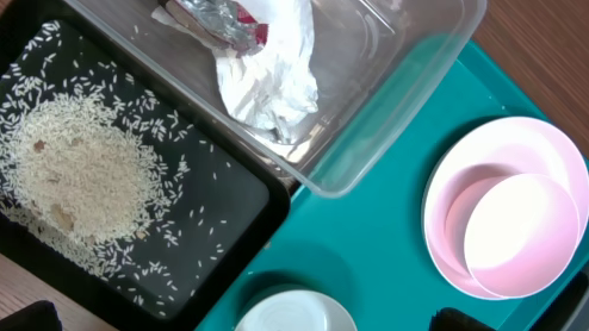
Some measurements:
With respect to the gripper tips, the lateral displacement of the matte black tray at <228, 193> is 18 millimetres left.
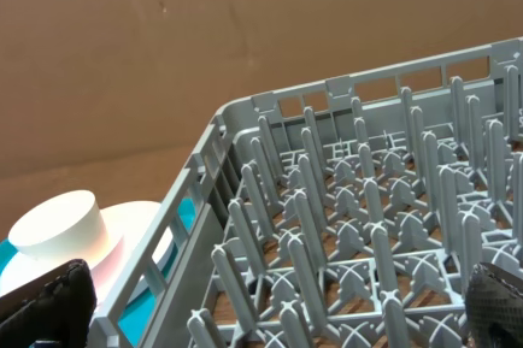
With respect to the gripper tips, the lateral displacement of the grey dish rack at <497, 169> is 187 millimetres right.
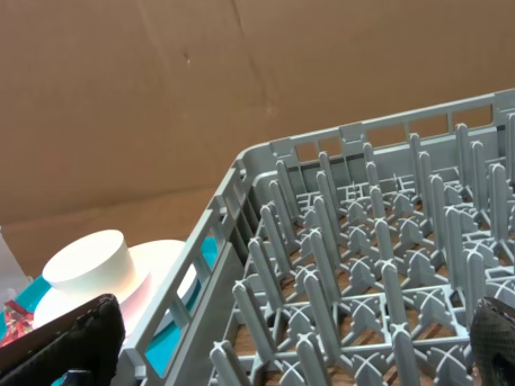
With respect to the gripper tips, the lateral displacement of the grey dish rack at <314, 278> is 12 millimetres right.
